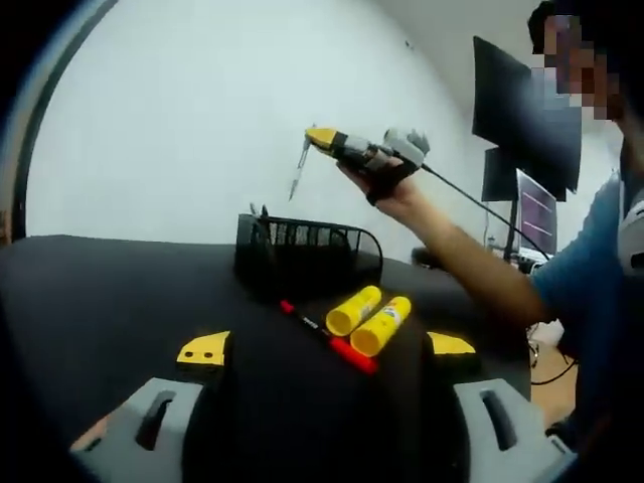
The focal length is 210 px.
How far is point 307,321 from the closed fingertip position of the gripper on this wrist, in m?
0.081

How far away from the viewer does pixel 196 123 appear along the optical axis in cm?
44.0

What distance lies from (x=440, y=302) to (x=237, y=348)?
315 millimetres

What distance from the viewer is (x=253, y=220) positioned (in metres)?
0.275

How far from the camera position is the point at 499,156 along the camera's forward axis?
0.875m

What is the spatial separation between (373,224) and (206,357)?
94.9cm

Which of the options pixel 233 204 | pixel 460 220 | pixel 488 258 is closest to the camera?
pixel 488 258

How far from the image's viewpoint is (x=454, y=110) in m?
1.516

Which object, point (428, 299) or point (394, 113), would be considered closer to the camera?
point (428, 299)

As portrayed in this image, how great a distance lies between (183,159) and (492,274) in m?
0.699

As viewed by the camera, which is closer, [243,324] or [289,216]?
[243,324]

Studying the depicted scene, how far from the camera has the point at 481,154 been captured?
5.753ft

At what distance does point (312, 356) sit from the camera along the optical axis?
0.153m

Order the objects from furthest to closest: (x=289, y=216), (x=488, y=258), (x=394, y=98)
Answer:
(x=394, y=98) > (x=289, y=216) > (x=488, y=258)

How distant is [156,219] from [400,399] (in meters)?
0.610

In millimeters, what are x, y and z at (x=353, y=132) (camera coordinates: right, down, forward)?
(114, -458, 808)

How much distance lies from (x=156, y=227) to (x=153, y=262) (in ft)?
0.709

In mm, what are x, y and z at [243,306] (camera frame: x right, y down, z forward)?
(-94, 73, 219)

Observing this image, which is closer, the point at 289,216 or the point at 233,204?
the point at 233,204

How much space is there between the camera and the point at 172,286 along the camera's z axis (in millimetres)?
219

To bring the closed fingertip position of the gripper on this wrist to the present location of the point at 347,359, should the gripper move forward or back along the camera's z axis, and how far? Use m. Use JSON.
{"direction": "forward", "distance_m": 0.028}

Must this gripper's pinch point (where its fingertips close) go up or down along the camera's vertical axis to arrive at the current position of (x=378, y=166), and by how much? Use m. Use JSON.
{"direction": "up", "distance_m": 0.158}

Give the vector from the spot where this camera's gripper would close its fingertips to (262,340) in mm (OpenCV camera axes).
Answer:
(-53, 34, 38)

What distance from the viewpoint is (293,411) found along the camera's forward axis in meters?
0.093

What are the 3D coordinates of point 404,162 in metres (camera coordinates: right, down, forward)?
(0.114, -0.116, 0.284)

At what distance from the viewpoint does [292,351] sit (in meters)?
0.155

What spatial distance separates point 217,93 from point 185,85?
109 mm
